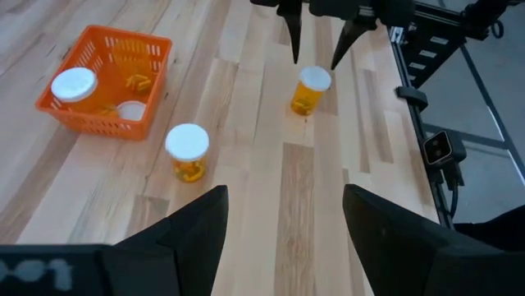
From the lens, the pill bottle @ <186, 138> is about 28.4 cm away.
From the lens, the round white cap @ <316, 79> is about 37.7 cm away.
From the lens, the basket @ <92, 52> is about 36.0 cm away.
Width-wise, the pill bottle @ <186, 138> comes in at 3.7 cm.
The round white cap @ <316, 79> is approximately 4.6 cm in width.
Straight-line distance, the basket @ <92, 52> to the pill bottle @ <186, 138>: 20.9 cm.
